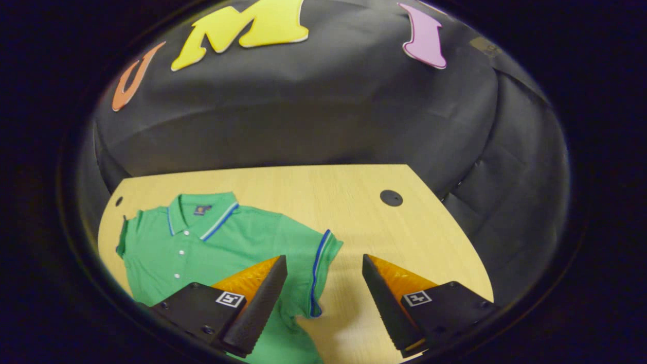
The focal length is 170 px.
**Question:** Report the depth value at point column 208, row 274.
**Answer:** Maybe 6.2 inches.

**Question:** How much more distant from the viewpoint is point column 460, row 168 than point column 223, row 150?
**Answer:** 5.5 inches more distance.

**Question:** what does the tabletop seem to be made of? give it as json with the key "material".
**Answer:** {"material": "wood"}

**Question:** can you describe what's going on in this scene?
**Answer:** a green polo shirt is lying on a light wood-look table, with the two jaws of a gripper reaching in from the bottom. behind the table is a dark covering with colorful letters on it, including a yellow m.

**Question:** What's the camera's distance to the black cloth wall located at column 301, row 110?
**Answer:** The depth is 13.0 inches.

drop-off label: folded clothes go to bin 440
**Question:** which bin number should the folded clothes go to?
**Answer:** the folded clothes should go to bin 440.

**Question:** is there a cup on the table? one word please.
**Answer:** no

